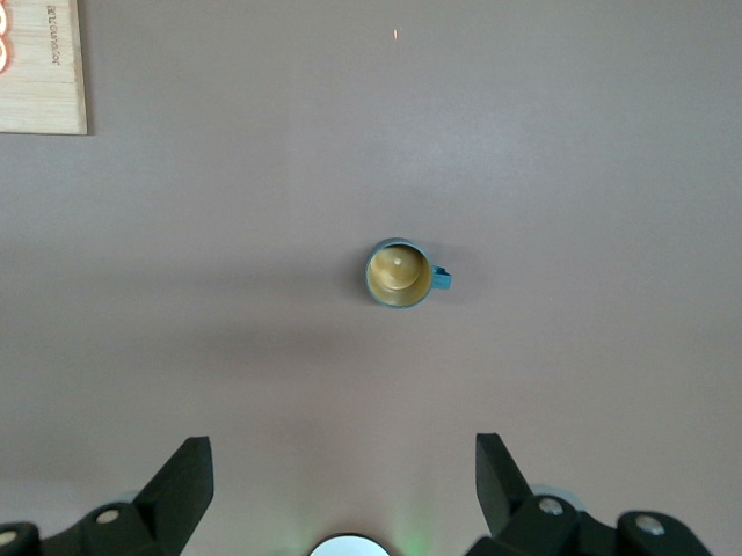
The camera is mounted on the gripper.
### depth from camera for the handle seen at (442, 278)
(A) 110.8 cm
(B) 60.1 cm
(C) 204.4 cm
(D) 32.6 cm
(B)

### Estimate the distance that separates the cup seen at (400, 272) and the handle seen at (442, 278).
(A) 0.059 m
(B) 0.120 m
(A)

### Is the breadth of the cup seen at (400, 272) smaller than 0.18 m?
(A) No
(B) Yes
(B)

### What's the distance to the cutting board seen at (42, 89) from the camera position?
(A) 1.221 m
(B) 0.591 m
(B)

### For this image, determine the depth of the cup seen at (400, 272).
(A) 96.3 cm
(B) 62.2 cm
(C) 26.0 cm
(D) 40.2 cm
(B)

